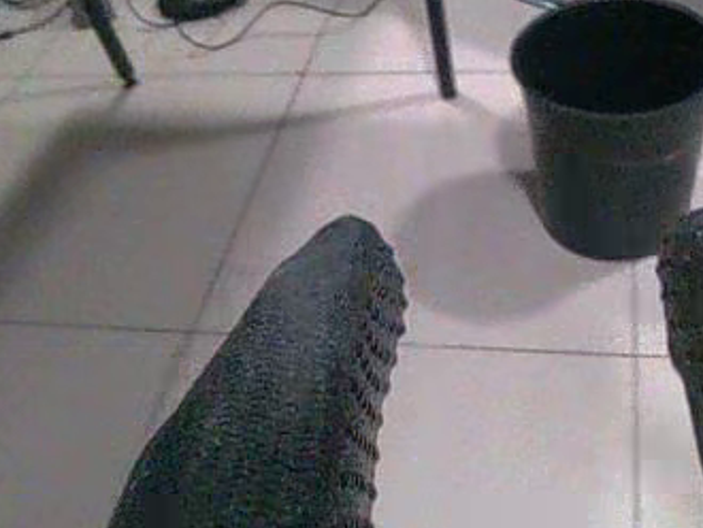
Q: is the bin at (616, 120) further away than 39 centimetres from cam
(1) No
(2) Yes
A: 2
